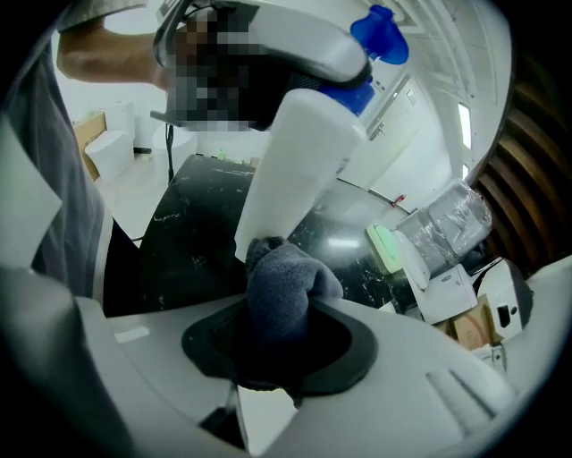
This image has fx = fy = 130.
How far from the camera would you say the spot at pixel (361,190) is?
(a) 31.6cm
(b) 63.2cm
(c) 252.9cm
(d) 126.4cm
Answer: c
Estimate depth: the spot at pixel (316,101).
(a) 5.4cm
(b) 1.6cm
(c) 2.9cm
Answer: a
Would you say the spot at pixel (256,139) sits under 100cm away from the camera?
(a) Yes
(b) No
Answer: b
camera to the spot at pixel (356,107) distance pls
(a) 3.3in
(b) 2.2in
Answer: b
